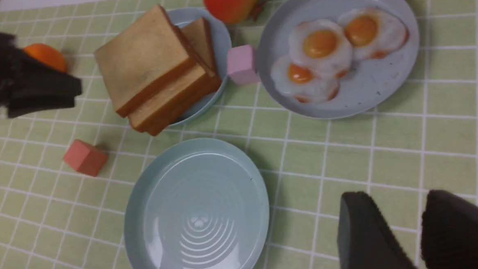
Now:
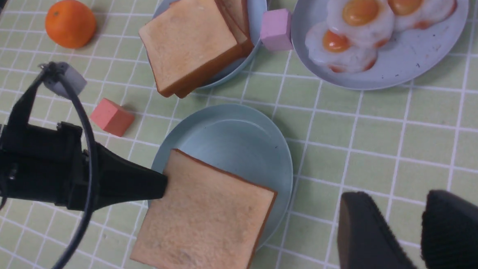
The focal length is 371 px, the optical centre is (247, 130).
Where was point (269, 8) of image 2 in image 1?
[233, 45]
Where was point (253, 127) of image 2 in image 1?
[227, 161]
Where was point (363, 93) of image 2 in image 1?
[330, 122]
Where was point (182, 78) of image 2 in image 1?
[154, 117]
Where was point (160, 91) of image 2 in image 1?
[134, 127]
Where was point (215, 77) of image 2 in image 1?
[187, 113]
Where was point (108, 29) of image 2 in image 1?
[78, 70]
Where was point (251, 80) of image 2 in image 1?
[223, 114]
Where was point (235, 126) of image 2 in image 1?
[209, 160]
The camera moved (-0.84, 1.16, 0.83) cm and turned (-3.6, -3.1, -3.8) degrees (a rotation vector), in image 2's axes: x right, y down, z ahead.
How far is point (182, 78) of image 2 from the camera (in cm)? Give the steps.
In image 1: (154, 117)
Lens distortion: small
Without the rotation = (154, 117) rotated by (3.6, 3.1, 3.8) degrees = (177, 88)
Disparity in y = 88 − 78 = 10 px
Pixels from centre = 88 − 130 = -42 px
Depth = (focal length × move down − pixels from centre × move ahead) / disparity = (371 × 1.16 − (-42) × 0.83) / 10 = (430.36 − (-34.86)) / 10 = 465.22 / 10 = 46.5 cm
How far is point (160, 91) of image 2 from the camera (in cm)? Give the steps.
In image 1: (134, 127)
Lens distortion: small
Without the rotation = (134, 127) rotated by (3.6, 3.1, 3.8) degrees = (156, 97)
Disparity in y = 97 − 91 = 6 px, too small to triangulate
Depth ≈ 46.9 cm
